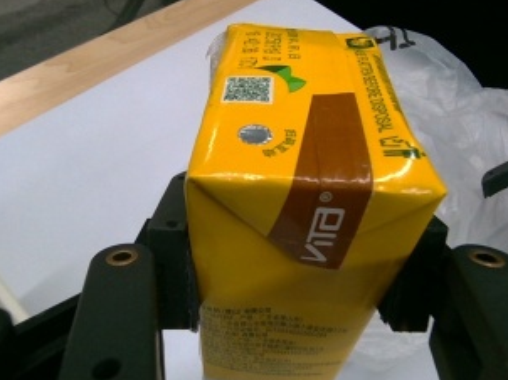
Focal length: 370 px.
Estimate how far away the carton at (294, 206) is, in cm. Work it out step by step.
Real span ≈ 4.3 cm
Opposite edges: (187, 208), (436, 205)
Span in pixels = √((436 − 187)² + (208 − 205)²) = 249 px
Depth = focal length × real span ÷ span in pixels = 370 × 4.3 ÷ 249 = 6.4 cm
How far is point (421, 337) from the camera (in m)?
0.283
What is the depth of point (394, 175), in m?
0.062
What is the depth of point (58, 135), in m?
0.308
